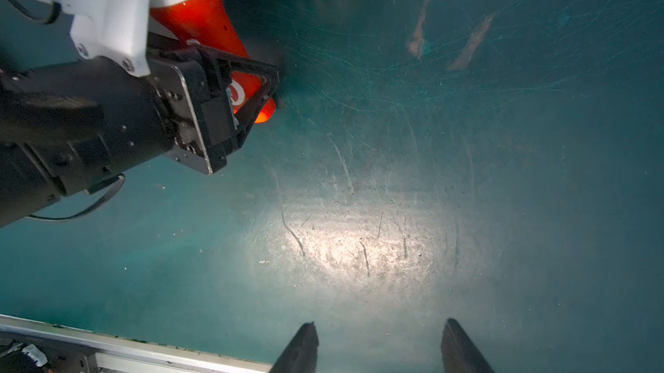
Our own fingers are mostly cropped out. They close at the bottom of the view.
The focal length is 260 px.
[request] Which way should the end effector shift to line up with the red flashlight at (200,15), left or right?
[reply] left
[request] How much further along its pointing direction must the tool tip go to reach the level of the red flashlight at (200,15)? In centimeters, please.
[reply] 12.5 centimeters
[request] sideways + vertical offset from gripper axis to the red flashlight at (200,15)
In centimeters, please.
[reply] 10.9 centimeters to the left / 10.9 centimeters up
